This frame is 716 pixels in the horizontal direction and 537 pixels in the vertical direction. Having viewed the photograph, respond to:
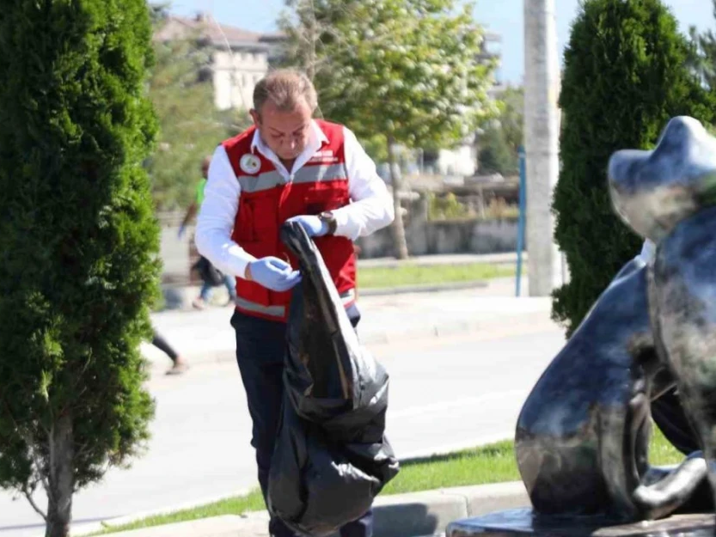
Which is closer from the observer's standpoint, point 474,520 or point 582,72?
point 474,520

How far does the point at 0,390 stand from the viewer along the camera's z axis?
10.5 metres

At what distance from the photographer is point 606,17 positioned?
1245 cm

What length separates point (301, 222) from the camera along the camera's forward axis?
754cm

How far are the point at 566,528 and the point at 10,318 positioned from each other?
575 cm

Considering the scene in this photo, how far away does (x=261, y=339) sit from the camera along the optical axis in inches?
326

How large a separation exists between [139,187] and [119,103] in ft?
1.28

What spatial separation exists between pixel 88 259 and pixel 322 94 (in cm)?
4291

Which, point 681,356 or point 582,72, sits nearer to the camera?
point 681,356

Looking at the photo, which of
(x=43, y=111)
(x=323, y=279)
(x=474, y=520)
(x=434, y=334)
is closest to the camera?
(x=474, y=520)

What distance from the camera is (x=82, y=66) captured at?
10.6m

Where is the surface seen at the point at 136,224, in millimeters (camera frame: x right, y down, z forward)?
(-942, -186, 10704)

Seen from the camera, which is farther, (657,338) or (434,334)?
(434,334)

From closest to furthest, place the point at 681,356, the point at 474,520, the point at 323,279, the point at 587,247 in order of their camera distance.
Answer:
the point at 681,356
the point at 474,520
the point at 323,279
the point at 587,247

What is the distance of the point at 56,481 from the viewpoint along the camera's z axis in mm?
10764

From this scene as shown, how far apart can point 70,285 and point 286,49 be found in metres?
42.5

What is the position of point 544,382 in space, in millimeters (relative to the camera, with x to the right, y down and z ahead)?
(410, 251, 5539)

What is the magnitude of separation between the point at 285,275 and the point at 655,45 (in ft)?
17.3

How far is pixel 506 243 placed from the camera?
71.3 meters

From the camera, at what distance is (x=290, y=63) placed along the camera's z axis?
50879 mm

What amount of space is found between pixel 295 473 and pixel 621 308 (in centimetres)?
231

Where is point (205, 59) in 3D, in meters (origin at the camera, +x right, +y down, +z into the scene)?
(-3.85, -5.26, 63.42)

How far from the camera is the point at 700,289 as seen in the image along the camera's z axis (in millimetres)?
4537
